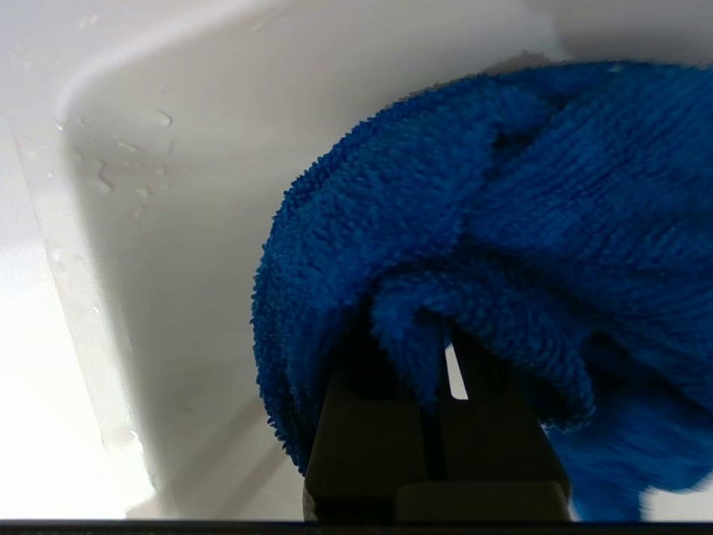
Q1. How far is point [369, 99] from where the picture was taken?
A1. 14.9 centimetres from the camera.

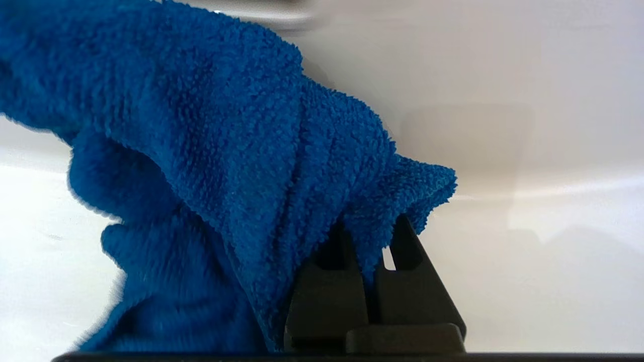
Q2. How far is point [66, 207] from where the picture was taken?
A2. 17.7 centimetres from the camera.

